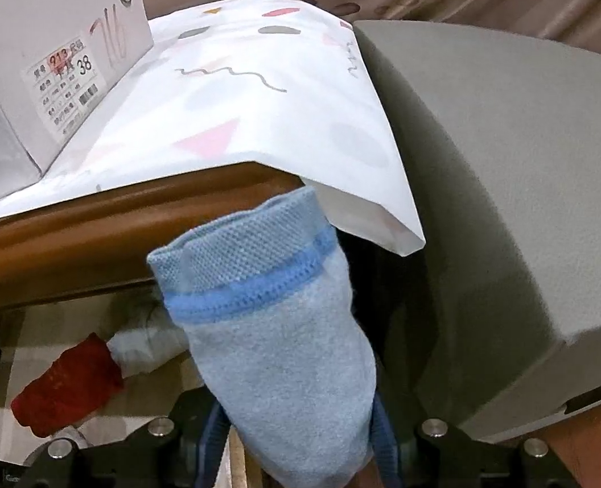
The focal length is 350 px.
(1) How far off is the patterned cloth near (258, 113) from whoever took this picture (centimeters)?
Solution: Looks like 12.8 centimeters.
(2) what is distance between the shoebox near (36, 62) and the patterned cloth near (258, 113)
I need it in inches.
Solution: I get 4.7 inches.
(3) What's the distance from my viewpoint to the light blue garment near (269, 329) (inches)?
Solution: Maybe 3.1 inches.
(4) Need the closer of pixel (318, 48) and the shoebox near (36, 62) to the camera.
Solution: The shoebox near (36, 62) is in front.
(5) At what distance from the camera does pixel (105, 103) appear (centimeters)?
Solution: Approximately 17.7 centimeters.
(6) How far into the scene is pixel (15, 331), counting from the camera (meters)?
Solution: Approximately 0.336 meters.
